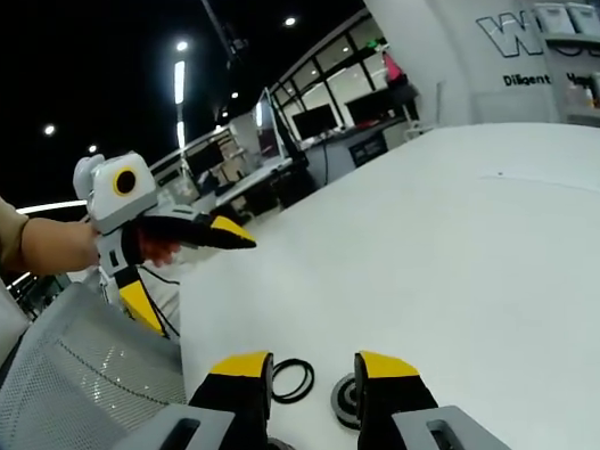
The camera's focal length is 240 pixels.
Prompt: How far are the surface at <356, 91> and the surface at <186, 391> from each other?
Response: 12.8 ft or so.

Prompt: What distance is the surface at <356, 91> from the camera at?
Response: Estimated at 10.6 ft.

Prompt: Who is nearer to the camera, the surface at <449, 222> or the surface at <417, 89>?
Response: The surface at <449, 222> is nearer.

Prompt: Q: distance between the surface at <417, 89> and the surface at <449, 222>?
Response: Somewhere around 7.2 ft.

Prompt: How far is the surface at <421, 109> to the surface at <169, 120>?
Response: It comes to 12.8 ft.

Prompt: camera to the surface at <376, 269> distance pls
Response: It's about 0.9 ft away.

